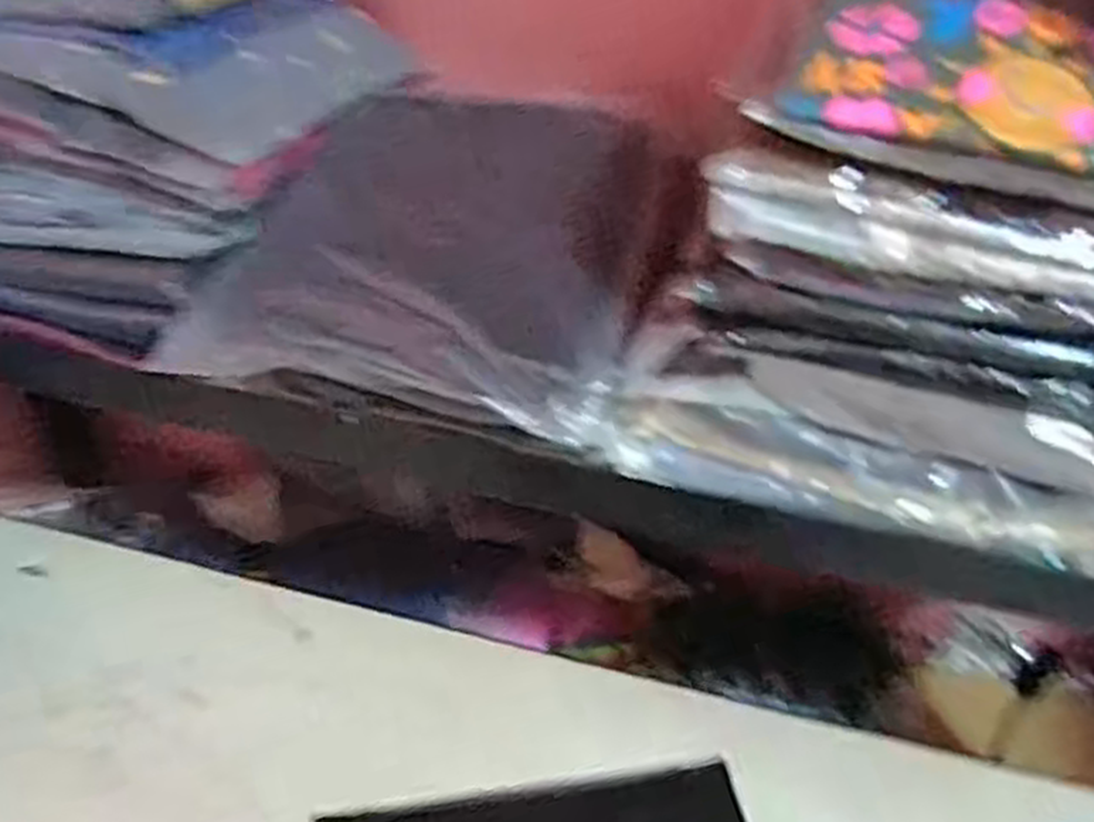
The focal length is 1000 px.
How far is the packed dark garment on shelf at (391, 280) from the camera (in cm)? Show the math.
Edges: (147, 362), (695, 169)
Real span ≈ 41.8 cm
Span in the image = √((695 - 147)² + (362 - 169)²) = 581 px
Depth = focal length × real span / span in the image = 1000 × 41.8 / 581 = 71.9 cm
